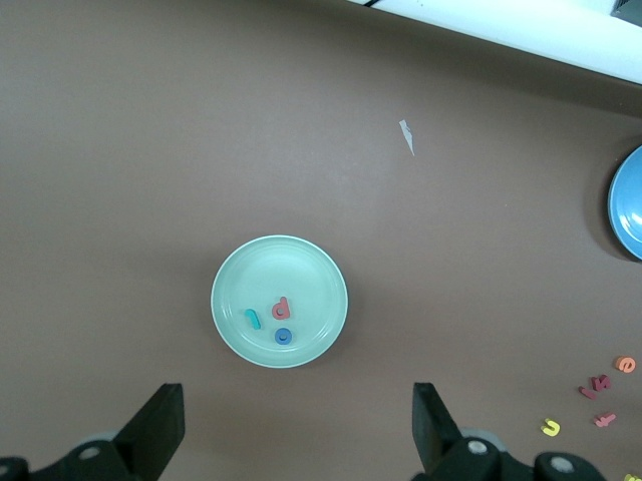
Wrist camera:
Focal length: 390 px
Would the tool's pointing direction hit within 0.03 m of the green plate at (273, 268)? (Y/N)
N.

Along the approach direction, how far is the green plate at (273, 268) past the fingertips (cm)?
41.7 cm.

